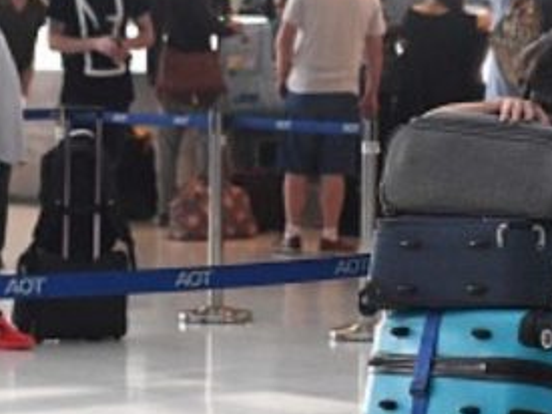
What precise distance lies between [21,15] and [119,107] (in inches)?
49.0

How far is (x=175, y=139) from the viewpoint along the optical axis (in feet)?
61.7

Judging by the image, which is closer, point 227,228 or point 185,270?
point 185,270

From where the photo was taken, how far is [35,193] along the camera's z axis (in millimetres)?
20317

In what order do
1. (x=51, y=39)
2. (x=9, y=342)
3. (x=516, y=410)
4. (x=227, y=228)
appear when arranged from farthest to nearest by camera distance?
(x=227, y=228), (x=51, y=39), (x=9, y=342), (x=516, y=410)

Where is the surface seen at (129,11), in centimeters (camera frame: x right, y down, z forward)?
(-68, -90, 1501)

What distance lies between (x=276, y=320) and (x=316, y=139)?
110 inches

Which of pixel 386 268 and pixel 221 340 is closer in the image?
pixel 386 268

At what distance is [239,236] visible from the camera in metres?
17.7

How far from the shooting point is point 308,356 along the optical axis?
12414mm

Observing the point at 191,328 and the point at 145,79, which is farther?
the point at 145,79

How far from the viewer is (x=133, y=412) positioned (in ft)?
35.1

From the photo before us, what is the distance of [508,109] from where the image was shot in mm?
6294

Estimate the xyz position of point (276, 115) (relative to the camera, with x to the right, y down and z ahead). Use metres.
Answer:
(0.00, -0.51, 18.17)

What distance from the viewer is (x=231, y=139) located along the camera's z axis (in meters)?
18.8

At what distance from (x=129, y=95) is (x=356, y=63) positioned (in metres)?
1.15

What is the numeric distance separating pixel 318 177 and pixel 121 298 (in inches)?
200

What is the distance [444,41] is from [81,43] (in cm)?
179

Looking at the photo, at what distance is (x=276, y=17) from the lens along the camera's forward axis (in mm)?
20938

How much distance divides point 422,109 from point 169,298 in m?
1.71

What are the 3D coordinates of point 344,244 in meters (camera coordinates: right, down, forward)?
(0.35, 0.19, 16.84)

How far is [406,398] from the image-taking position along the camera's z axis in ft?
20.1

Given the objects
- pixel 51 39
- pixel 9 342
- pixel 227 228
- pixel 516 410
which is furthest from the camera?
pixel 227 228
